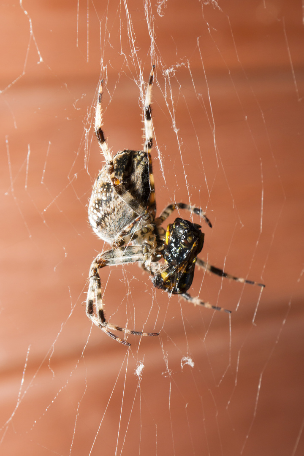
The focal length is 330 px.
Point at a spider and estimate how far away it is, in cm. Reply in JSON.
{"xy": [141, 227], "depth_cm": 4.8}
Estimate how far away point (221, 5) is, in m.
0.067
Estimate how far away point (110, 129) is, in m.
0.065
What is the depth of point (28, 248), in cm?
6.3
